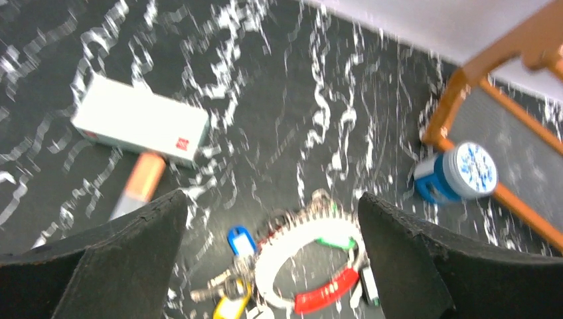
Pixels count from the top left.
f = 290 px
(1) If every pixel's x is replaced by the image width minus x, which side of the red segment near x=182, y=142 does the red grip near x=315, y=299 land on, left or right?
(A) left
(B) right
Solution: (A) left
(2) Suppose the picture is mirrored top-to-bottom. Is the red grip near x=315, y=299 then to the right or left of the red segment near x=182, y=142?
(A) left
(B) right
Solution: (B) right
